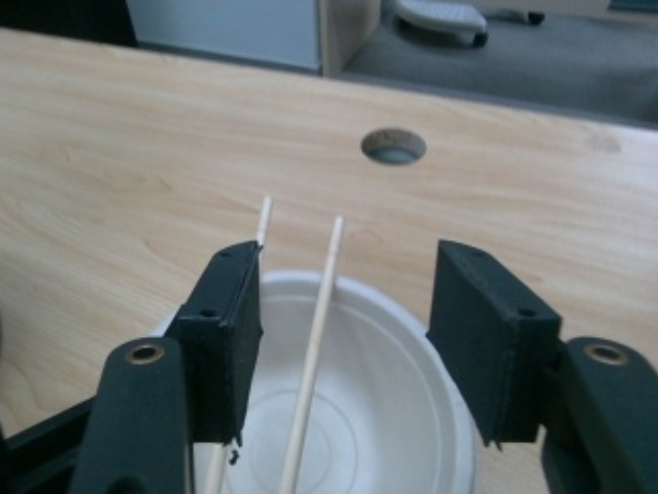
est. distance the surface at <270, 293> to the surface at <147, 258> (millimetres):
116
estimated 3D distance, the surface at <490, 470> to the surface at <607, 350> (millimetres):
148
closer to viewer the surface at <607, 350> vs the surface at <480, 462>:
surface at <607, 350>
the surface at <218, 71> behind the surface at <147, 258> (depth) (millimetres):
171
